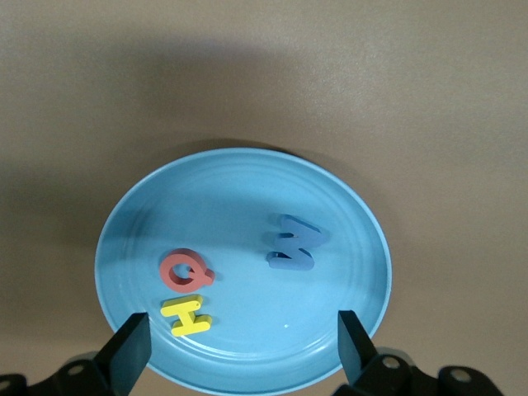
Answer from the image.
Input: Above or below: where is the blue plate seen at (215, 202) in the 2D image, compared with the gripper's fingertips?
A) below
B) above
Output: B)
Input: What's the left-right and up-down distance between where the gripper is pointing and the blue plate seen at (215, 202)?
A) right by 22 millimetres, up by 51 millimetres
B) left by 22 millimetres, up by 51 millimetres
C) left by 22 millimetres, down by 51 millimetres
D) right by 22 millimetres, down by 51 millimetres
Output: B)
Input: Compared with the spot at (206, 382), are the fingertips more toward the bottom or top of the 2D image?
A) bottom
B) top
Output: B)
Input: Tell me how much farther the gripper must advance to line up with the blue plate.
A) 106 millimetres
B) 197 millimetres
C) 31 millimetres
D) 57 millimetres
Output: D)
